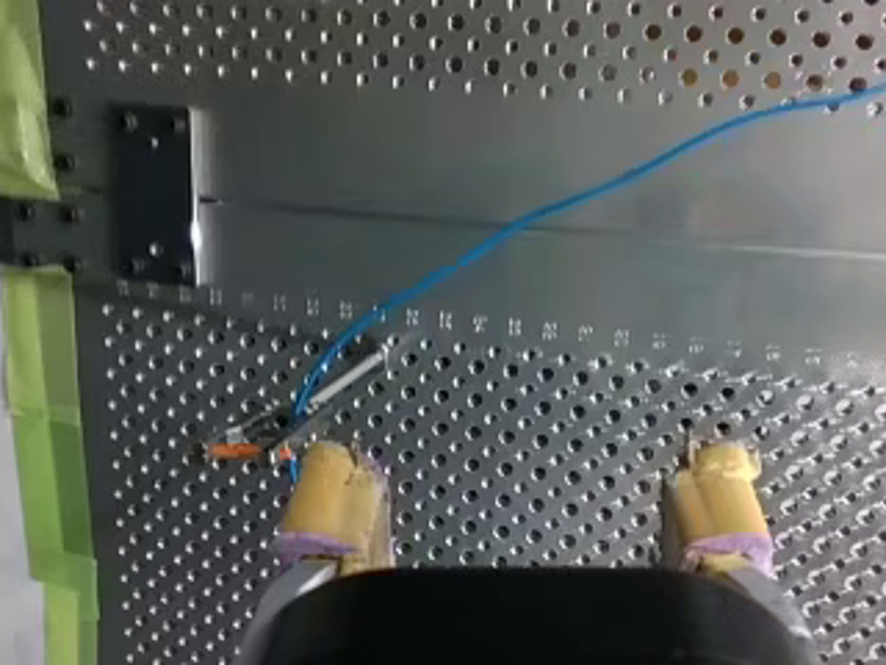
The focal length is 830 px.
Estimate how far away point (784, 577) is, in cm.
47.4
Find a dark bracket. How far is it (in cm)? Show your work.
Position in the image: (150, 192)
Edges: (148, 105), (155, 280)
Apparent size = sqrt((155 - 148)^2 + (280 - 105)^2) = 175 px
Real size: about 9.8 cm
Depth = focal length * real size / apparent size = 830 * 9.8 / 175 = 46.5 cm
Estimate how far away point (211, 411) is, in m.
0.513
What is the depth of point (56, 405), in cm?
53.2
